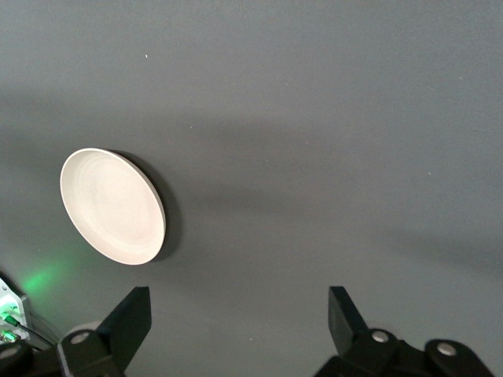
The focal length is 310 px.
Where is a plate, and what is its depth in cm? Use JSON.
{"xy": [112, 202], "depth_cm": 47.9}
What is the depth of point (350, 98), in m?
0.31
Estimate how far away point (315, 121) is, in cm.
33.0
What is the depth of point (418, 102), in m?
0.29
